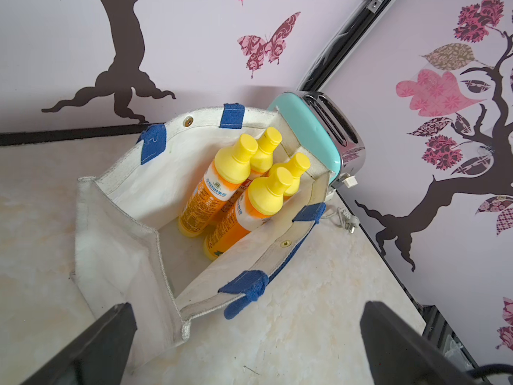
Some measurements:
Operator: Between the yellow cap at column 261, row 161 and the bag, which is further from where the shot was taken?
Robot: yellow cap
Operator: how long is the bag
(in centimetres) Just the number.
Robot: 37.4
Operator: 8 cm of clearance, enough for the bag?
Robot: no
